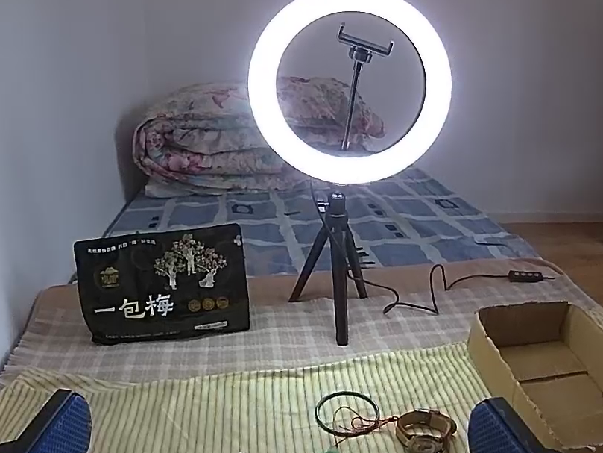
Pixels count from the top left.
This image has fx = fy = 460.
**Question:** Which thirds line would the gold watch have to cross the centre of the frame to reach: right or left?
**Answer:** left

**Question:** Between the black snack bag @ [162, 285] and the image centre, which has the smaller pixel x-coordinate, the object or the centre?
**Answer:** the object

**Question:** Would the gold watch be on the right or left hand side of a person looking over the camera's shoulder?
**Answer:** right

